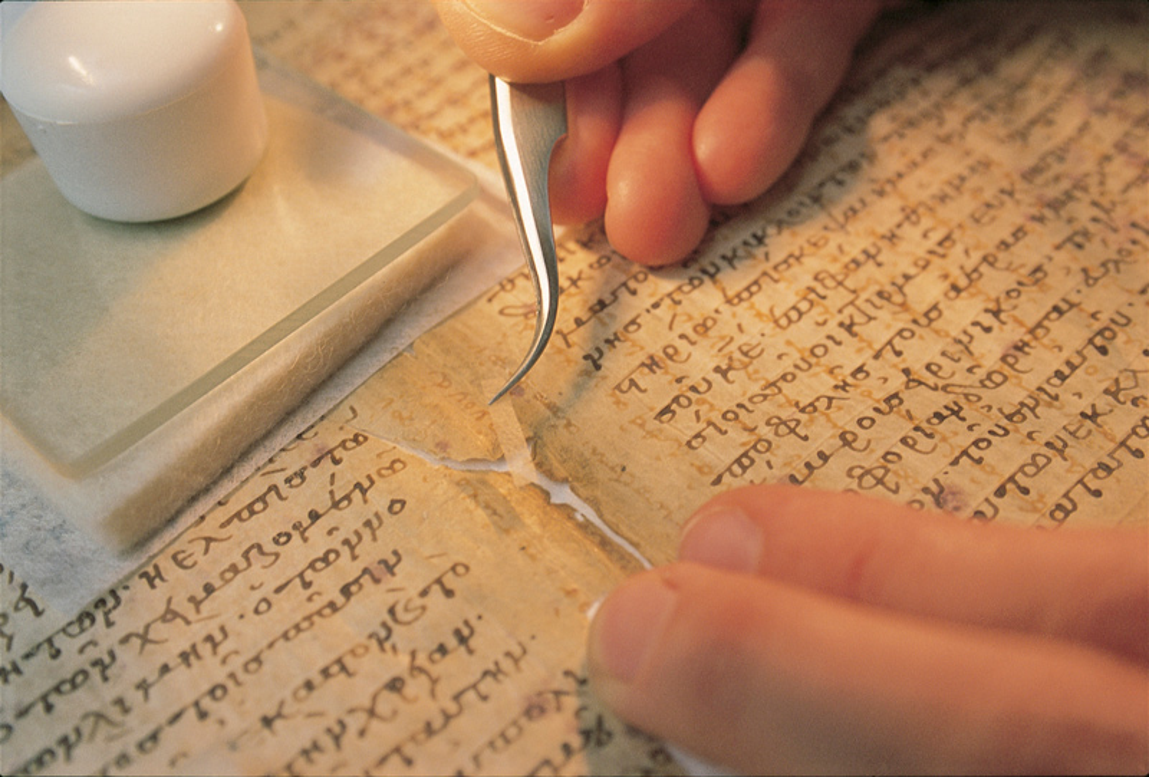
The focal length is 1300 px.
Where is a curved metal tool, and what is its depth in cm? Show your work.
Position in the image: (529, 191)
Endpoints: (526, 85), (529, 369)
Apparent size = sqrt((529 - 526)**2 + (369 - 85)**2) = 284 px
Physical size ~ 4.0 cm
Distance from the camera = focal length * physical size / apparent size = 1300 * 4.0 / 284 = 18.3 cm
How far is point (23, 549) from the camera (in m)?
0.164
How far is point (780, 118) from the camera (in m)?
0.194
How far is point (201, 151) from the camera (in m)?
0.184
